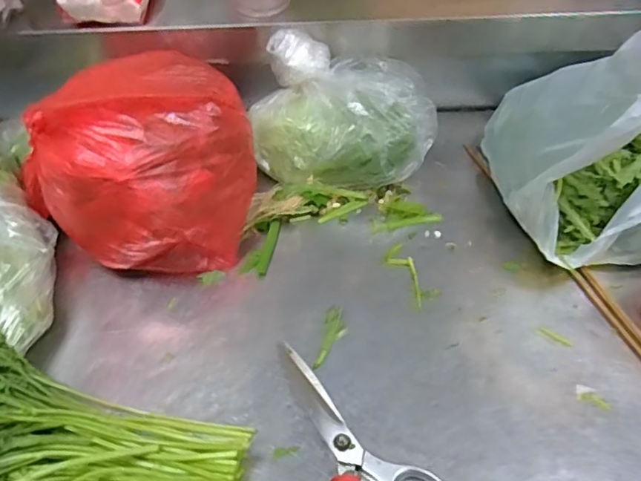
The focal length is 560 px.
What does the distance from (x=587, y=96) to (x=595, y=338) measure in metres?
0.209

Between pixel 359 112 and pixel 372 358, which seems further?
pixel 359 112

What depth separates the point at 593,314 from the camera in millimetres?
485

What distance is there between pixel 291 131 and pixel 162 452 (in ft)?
1.043

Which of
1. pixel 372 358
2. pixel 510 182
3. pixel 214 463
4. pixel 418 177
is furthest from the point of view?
pixel 418 177

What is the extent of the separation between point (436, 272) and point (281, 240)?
0.500 ft

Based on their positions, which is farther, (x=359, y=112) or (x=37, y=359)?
(x=359, y=112)

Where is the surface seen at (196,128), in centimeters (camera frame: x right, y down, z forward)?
(-10.6, -9.6, 47.8)

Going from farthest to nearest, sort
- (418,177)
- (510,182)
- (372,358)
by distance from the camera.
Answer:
(418,177), (510,182), (372,358)

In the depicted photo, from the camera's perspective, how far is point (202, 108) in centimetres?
48.4

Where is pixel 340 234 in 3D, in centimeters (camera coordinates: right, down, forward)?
(2.0, -0.6, 55.6)

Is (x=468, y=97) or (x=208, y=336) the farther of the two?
(x=468, y=97)

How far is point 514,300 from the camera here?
49.6cm

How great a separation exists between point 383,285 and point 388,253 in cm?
3.8

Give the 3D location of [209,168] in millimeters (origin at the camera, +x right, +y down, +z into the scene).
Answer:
(-96, -62, 485)

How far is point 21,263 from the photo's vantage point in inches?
17.87

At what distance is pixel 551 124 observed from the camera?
50.0cm

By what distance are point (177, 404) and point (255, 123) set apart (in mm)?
283

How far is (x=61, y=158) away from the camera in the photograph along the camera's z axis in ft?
1.457

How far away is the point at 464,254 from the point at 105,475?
35.5cm

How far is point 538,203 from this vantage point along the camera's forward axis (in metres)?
0.478

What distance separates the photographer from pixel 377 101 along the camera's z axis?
551 mm

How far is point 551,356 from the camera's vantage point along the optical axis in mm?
460
